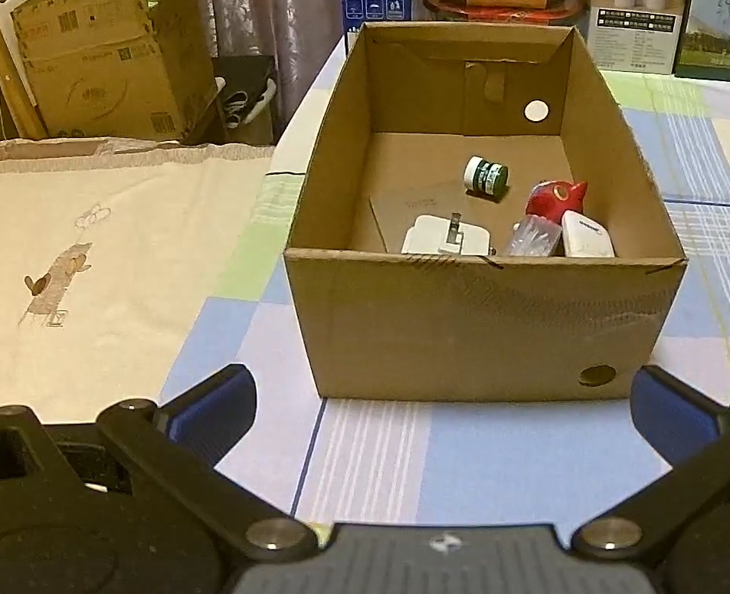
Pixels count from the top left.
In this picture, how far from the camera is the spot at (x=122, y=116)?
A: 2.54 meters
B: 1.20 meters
B

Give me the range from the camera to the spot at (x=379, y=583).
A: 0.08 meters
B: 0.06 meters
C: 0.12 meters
B

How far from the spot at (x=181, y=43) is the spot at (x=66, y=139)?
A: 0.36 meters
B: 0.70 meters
A

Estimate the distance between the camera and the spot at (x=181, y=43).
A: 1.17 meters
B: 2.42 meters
A

